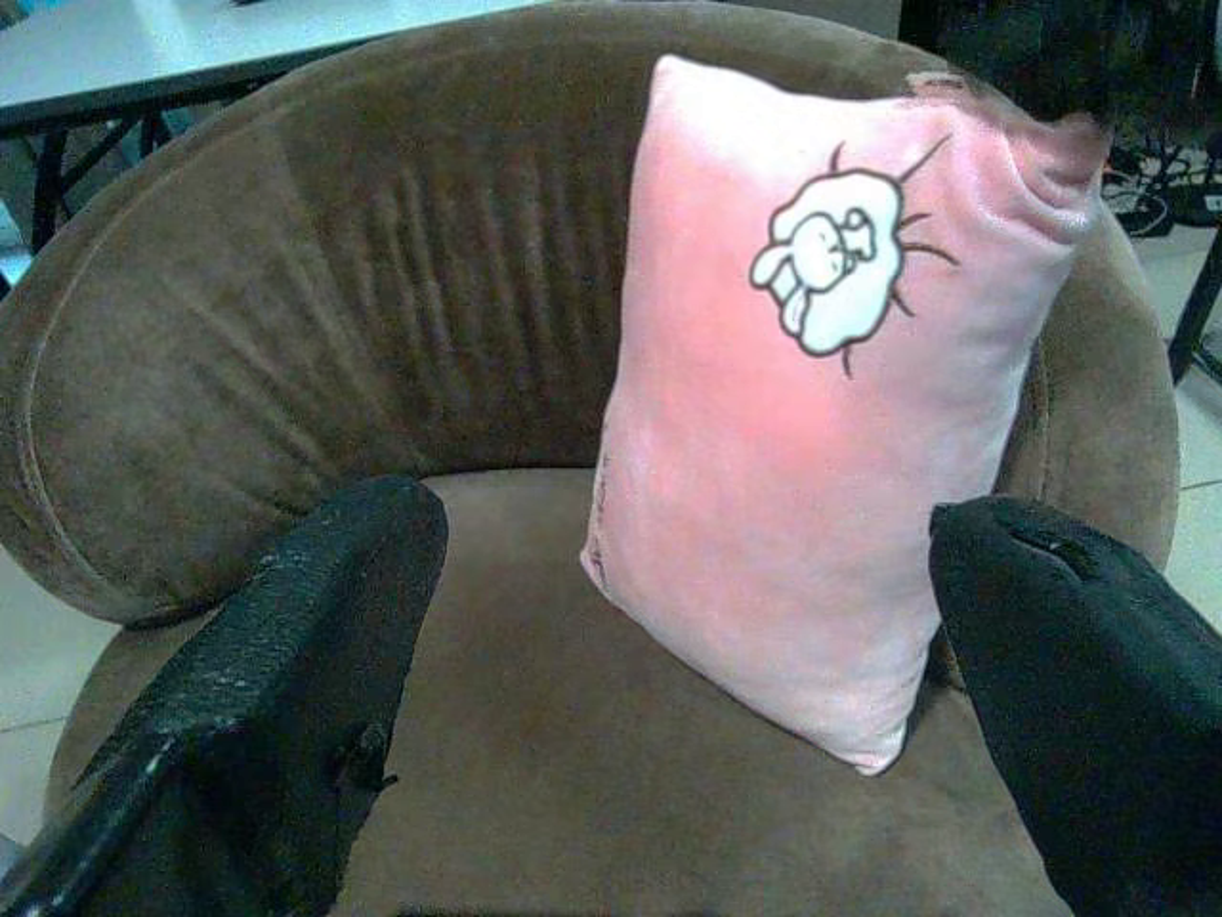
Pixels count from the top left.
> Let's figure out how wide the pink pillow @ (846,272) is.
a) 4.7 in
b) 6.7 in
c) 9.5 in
c
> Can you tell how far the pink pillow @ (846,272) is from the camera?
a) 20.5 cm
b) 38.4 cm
b
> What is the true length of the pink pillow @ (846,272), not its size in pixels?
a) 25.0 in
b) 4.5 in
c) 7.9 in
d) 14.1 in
d
